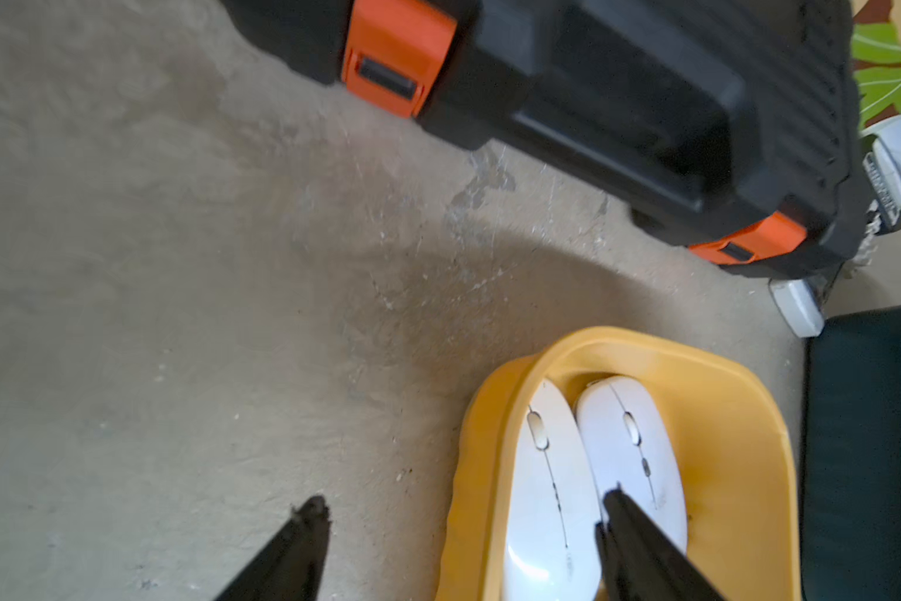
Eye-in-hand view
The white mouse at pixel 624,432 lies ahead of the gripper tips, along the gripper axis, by 0.086 metres.
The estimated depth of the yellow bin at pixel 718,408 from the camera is 0.206 metres.
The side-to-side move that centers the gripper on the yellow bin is 0.128 metres to the right.
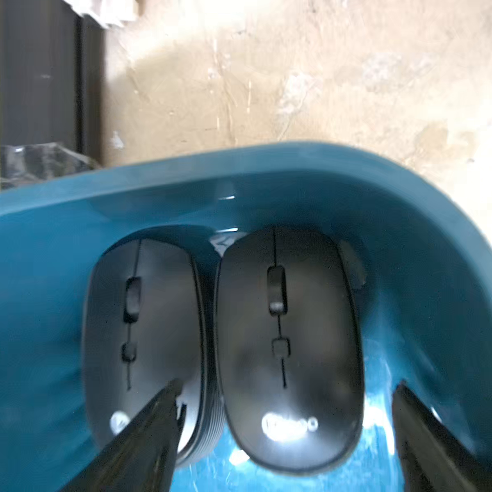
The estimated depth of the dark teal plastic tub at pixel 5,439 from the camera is 0.098 metres.
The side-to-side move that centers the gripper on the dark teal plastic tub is 0.099 metres to the left.
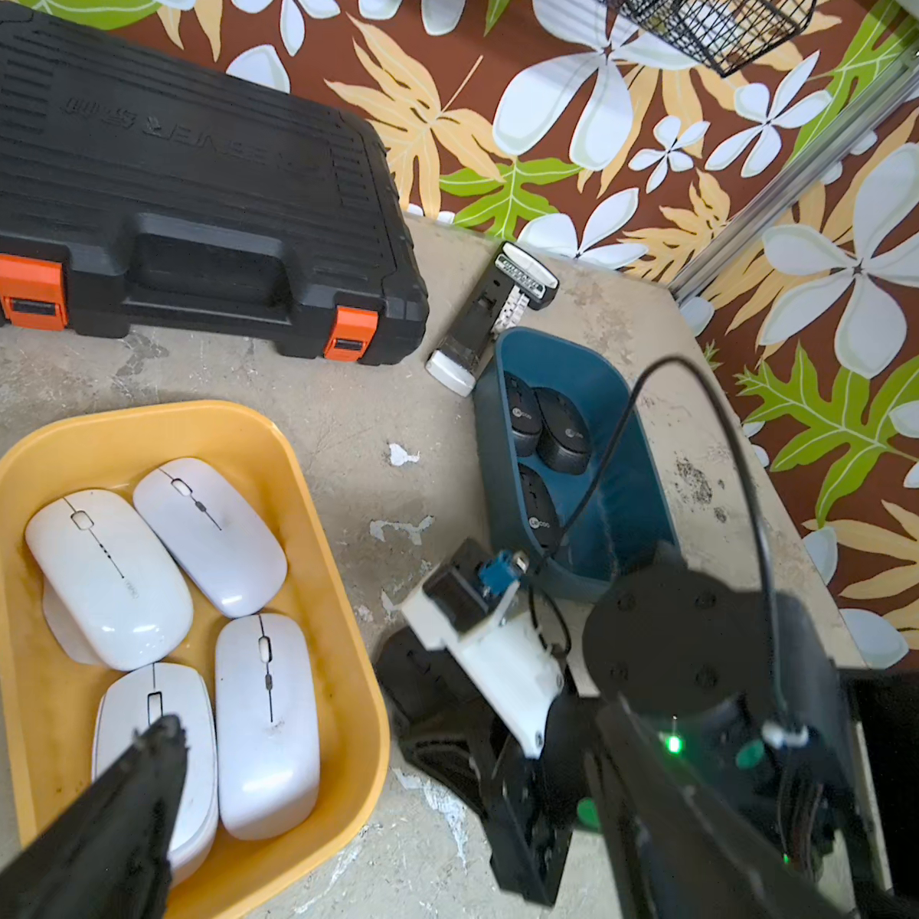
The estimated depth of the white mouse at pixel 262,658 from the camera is 0.308 metres.
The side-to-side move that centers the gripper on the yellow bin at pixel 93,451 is 0.187 metres to the left.
